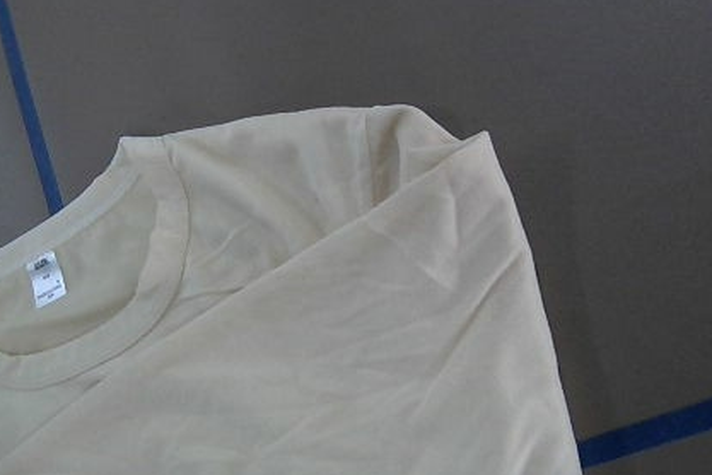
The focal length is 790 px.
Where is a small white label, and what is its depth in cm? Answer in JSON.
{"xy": [46, 274], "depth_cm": 40.8}
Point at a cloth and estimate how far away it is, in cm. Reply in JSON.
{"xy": [285, 397], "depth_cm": 33.3}
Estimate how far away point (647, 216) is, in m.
0.288
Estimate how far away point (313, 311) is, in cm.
32.8
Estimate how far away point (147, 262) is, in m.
0.375
